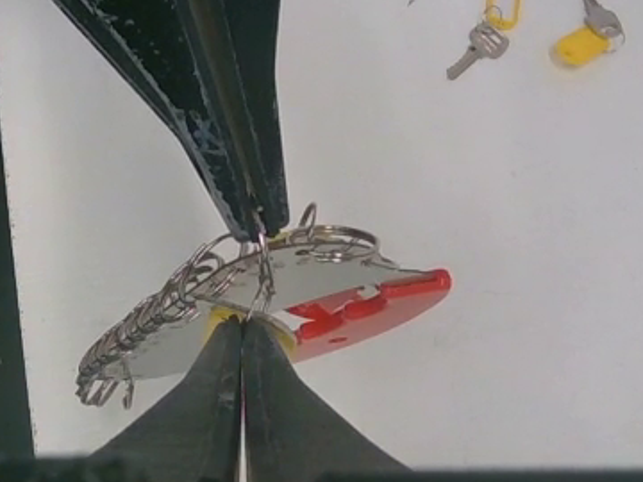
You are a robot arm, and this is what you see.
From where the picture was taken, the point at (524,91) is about 47.0 cm away.
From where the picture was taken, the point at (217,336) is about 13.2 cm away.
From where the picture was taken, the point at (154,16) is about 11.6 cm away.
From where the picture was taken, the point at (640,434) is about 41.2 cm away.
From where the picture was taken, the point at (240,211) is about 15.0 cm away.
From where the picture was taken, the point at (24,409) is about 34.9 cm away.
